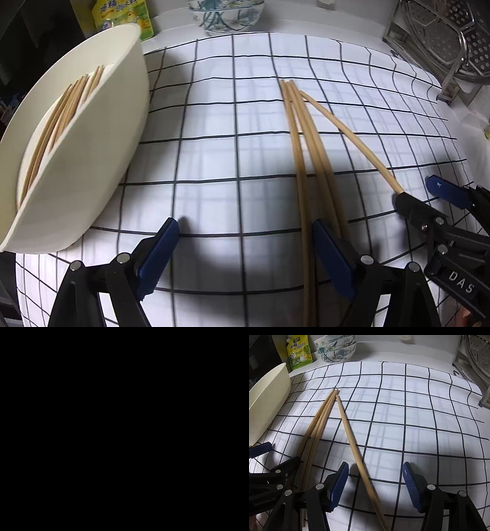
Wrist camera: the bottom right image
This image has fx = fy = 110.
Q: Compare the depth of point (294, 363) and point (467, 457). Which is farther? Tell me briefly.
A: point (294, 363)
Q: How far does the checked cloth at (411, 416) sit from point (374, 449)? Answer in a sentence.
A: I'd say 7.5 centimetres.
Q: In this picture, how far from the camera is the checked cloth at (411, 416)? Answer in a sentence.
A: It's 15.8 centimetres away.
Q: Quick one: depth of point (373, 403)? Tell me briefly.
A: 17.8 centimetres.
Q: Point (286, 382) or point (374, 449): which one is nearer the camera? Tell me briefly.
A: Point (374, 449), by the look of it.
